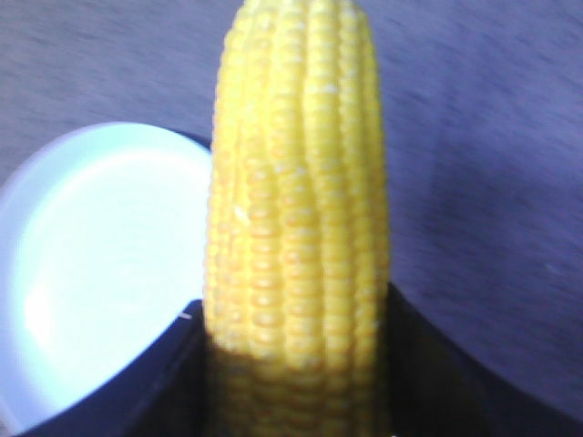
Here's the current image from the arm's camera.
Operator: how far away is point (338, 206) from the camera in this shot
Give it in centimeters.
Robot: 8.9cm
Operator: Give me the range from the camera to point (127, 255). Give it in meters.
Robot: 0.262m
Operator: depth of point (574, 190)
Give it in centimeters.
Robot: 21.0cm
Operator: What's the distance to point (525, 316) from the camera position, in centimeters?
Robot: 20.5cm
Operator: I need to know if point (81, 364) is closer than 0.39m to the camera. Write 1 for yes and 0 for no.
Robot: 1
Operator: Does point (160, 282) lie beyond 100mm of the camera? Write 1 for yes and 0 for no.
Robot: 1
